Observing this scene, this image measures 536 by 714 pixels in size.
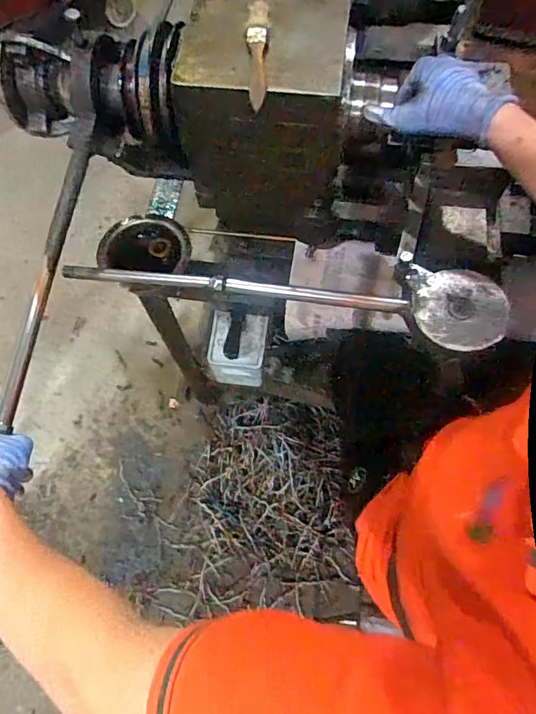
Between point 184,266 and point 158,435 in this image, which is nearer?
point 184,266

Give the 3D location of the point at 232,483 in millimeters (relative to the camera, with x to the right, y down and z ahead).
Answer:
(-97, 344, 1252)

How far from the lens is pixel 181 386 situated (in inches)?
55.88

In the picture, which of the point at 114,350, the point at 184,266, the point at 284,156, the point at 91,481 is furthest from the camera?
the point at 114,350

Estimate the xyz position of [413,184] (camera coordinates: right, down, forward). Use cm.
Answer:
(18.0, -21.3, 57.1)

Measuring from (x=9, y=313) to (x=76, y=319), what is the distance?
310mm

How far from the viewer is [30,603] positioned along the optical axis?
0.300 m

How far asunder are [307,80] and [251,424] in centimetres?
96.3

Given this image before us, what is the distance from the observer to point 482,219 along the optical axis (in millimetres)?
562

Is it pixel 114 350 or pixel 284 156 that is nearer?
pixel 284 156

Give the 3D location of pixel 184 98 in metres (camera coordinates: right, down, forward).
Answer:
(-0.087, -0.269, 0.483)

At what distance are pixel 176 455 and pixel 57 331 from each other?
57.5 cm

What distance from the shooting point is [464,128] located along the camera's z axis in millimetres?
458

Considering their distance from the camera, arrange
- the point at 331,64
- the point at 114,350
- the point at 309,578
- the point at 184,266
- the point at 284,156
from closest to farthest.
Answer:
the point at 331,64 < the point at 284,156 < the point at 184,266 < the point at 309,578 < the point at 114,350

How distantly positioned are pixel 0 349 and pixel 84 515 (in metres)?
0.690

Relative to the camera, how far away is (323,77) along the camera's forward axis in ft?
1.533

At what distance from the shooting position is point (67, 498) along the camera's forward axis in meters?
1.292

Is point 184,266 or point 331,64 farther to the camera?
point 184,266

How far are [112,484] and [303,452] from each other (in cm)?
54.5

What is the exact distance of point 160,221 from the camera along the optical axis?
0.706m

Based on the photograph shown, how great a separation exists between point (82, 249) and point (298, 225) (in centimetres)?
129.6

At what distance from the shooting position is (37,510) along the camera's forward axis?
4.198 feet

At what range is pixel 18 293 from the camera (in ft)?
5.419
